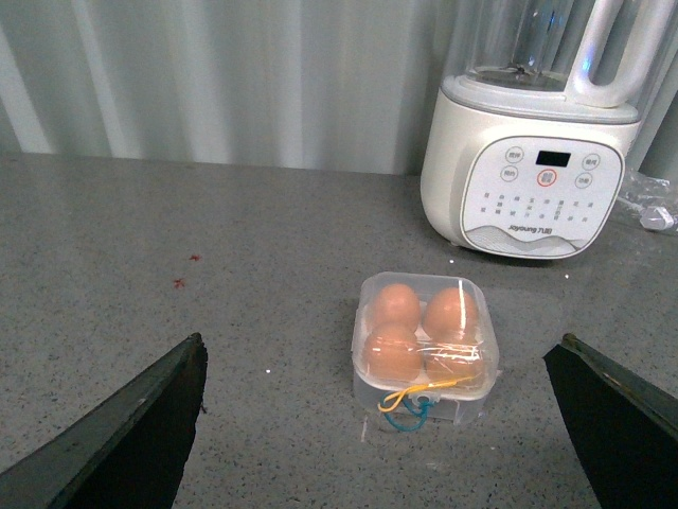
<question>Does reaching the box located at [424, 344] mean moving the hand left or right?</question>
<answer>right</answer>
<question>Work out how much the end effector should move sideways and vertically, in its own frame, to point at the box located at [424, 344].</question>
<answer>Move the gripper 1.9 in right and 4.8 in down.</answer>
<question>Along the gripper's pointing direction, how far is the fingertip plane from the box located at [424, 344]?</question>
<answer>5.6 in in the pointing direction.</answer>
